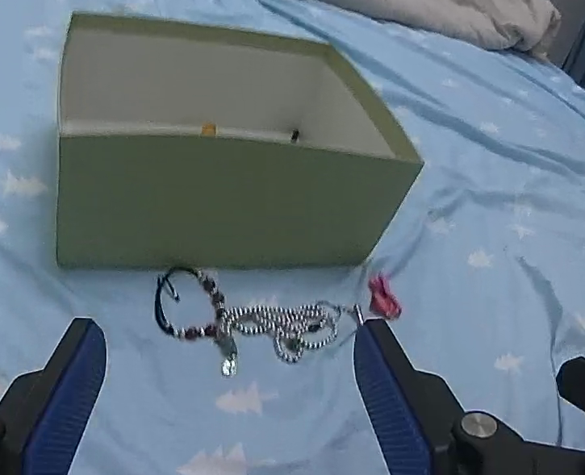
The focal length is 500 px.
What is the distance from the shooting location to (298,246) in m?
0.362

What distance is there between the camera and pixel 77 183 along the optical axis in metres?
0.263

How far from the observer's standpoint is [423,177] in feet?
1.720

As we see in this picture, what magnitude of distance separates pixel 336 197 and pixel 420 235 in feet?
0.489

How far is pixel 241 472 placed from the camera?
0.252 m

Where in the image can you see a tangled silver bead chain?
(288,319)

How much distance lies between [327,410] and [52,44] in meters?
0.488

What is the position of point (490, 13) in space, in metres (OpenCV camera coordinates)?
(0.483, -0.511, 1.023)

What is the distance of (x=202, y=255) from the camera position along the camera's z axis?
1.114 feet

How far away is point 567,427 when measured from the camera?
0.341 m

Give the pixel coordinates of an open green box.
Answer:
[216,204]

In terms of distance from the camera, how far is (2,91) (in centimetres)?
41.5

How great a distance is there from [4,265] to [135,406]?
0.131 meters

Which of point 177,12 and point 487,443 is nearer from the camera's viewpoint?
point 487,443

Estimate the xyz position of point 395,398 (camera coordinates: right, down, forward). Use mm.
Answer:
(21, 33, 96)

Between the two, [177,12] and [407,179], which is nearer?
[407,179]

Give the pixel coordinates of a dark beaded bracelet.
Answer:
(188,300)

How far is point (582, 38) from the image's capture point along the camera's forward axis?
218.8 cm

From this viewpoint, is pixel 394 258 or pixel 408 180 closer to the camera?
pixel 408 180

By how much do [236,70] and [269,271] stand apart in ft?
0.633
